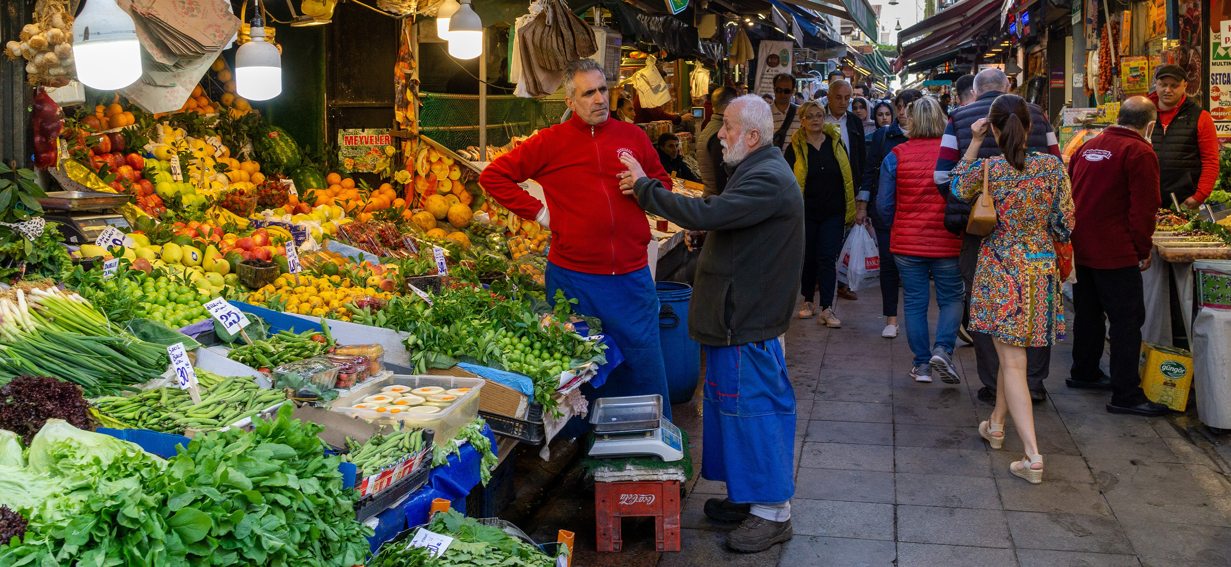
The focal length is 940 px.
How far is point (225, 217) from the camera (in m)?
5.559
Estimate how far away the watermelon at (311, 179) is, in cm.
681.2
